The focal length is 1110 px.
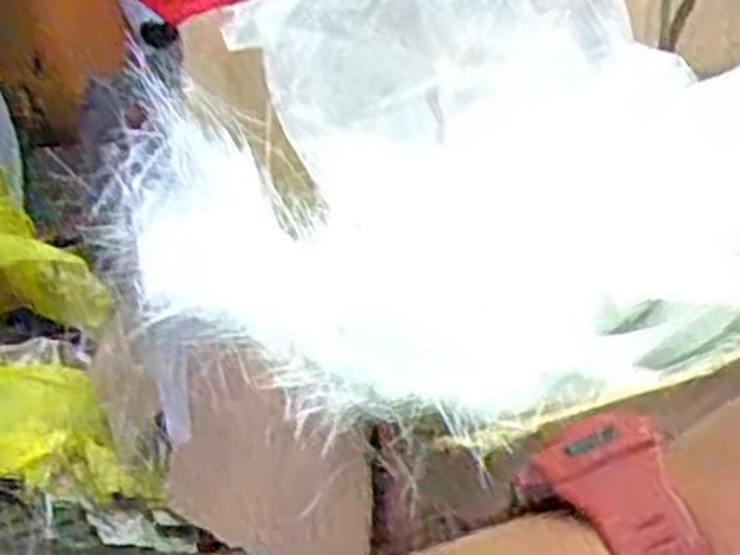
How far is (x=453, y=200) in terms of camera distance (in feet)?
2.454

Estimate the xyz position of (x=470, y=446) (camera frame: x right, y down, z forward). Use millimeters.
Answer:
(44, 74, 484)

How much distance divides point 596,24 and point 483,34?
0.320 feet

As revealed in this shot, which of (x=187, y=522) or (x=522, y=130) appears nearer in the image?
(x=187, y=522)

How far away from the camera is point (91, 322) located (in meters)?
0.758

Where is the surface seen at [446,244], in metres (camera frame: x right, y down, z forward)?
(0.053, -0.023, 0.764)

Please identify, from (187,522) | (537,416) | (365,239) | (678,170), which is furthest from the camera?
(678,170)

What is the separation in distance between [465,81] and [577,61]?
0.105 metres

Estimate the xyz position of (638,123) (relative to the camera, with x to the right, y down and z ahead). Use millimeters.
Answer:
(192, -110, 789)

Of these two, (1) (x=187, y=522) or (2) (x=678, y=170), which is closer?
(1) (x=187, y=522)

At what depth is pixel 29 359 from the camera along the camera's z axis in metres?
0.712

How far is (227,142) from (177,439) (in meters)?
0.157

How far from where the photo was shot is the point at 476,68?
0.715 metres

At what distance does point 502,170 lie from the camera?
758mm

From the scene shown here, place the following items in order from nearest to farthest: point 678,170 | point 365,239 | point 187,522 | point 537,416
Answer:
point 537,416, point 187,522, point 365,239, point 678,170

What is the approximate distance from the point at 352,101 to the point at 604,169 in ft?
0.757

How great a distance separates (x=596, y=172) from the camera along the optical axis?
0.803 metres

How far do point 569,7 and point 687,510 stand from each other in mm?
548

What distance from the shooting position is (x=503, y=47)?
28.59 inches

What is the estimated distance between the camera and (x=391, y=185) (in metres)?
0.714

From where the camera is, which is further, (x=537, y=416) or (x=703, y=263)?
(x=703, y=263)

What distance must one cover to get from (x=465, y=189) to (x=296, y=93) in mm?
163

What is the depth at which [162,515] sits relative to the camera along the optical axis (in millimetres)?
619
